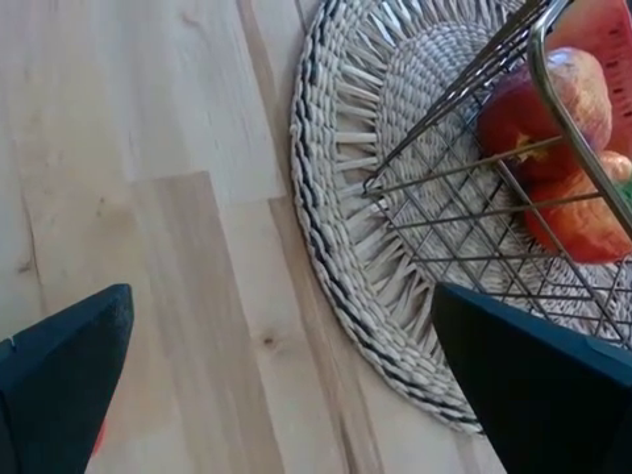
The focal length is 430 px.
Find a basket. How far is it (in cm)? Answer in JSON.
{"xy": [411, 203], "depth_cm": 27.1}
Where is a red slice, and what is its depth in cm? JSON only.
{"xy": [593, 28], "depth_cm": 28.1}
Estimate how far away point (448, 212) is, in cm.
28.4
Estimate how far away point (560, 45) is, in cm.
29.3
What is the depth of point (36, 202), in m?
0.18
